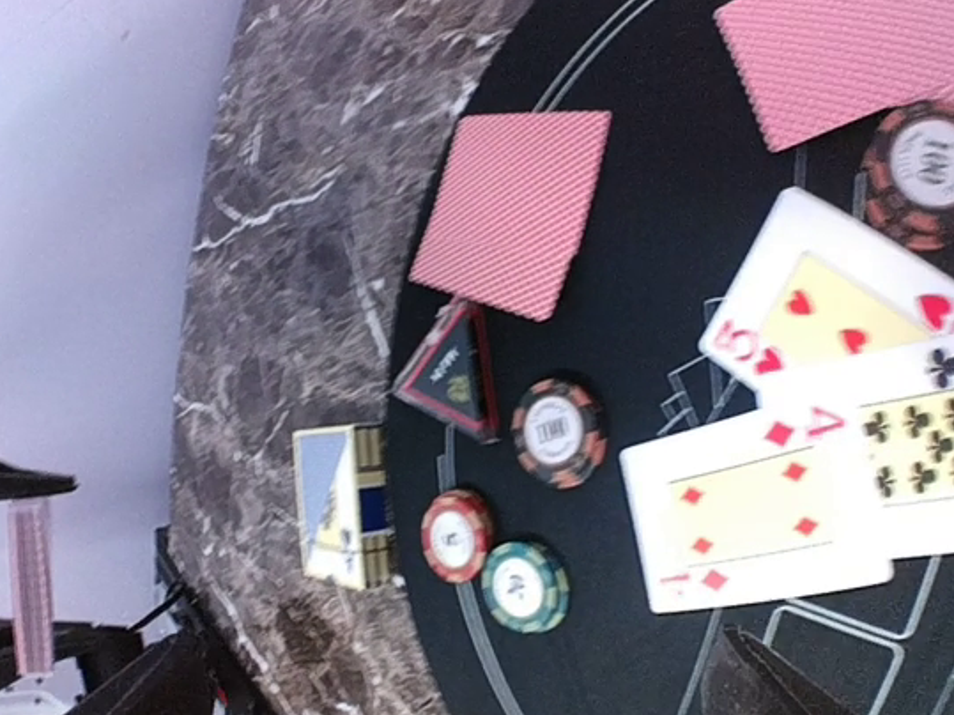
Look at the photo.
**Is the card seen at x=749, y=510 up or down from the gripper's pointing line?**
down

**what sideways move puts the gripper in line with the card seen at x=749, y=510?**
right 9.6 cm

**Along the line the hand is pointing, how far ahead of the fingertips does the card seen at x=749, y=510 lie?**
~8.1 cm

